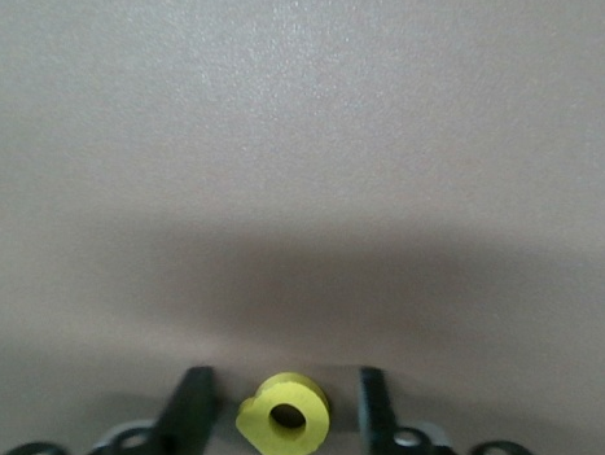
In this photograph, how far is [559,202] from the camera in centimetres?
14.8

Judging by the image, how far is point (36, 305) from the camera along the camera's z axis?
0.158m

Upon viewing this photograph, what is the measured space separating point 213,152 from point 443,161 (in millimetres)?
69

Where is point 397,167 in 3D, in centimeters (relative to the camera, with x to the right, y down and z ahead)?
(2.8, -1.8, 14.8)

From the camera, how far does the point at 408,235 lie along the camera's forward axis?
0.495 ft

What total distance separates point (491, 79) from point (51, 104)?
0.428ft

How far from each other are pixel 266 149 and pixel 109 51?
0.054 meters

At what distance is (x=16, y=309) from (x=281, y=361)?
0.276 feet

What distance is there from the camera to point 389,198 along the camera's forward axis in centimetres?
14.9

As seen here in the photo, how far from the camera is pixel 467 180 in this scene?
0.485ft

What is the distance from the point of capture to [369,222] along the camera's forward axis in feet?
0.494

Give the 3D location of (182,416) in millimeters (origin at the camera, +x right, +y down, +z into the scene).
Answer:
(-31, 49, 133)

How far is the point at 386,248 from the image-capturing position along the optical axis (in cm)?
15.2

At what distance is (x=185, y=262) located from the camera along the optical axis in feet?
0.506

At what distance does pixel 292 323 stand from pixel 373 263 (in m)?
0.031

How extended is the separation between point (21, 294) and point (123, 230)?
1.52 inches

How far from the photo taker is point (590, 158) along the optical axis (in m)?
0.146

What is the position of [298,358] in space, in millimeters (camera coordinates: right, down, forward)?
(-1, 40, 158)
